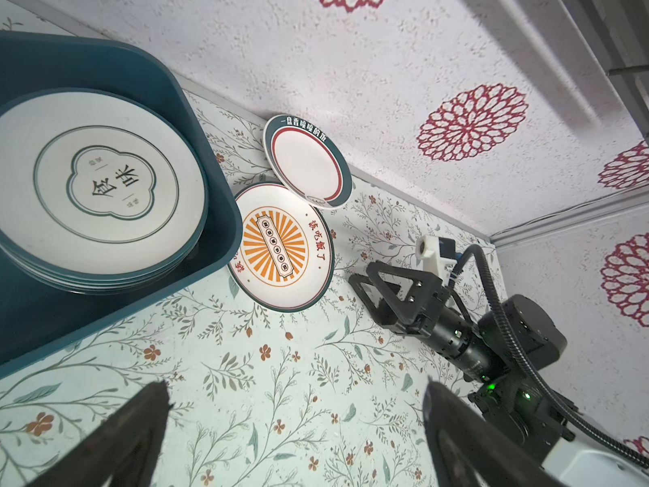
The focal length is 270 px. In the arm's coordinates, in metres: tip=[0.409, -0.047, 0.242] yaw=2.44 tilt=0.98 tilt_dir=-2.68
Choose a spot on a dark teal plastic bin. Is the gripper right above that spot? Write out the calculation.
Dark teal plastic bin: at (2, 320)
Spot straight below the gripper: (176, 377)
Gap right in the picture ≈ -0.145 m
Gap up in the picture ≈ 0.044 m
Picture right, in the arm's axes = (cos(yaw), sin(yaw)) = (cos(2.44), sin(2.44)) = (-0.764, 0.645)
Picture up, in the arm's axes = (-sin(yaw), cos(yaw)) = (-0.645, -0.764)
Move = gap right × picture right + gap up × picture up = -0.145 × (-0.764, 0.645) + 0.044 × (-0.645, -0.764) = (0.082, -0.127) m
Goal = tip + move = (0.409, -0.047) + (0.082, -0.127) = (0.491, -0.174) m
Distance to move = √(0.082² + (-0.127)²) = 0.151 m
Lined up (within 0.02 m)? 0.151 ≥ 0.02, so no
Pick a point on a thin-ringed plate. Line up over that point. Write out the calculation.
Thin-ringed plate: at (281, 266)
Spot straight below the gripper: (176, 377)
Gap right in the picture ≈ 0.117 m
Gap up in the picture ≈ 0.129 m
Picture right, in the arm's axes = (cos(yaw), sin(yaw)) = (cos(2.44), sin(2.44)) = (-0.764, 0.645)
Picture up, in the arm's axes = (-sin(yaw), cos(yaw)) = (-0.645, -0.764)
Move = gap right × picture right + gap up × picture up = 0.117 × (-0.764, 0.645) + 0.129 × (-0.645, -0.764) = (-0.173, -0.023) m
Goal = tip + move = (0.409, -0.047) + (-0.173, -0.023) = (0.236, -0.070) m
Distance to move = √((-0.173)² + (-0.023)²) = 0.175 m
Lined up already (within 0.02 m)? 0.175 ≥ 0.02, so no
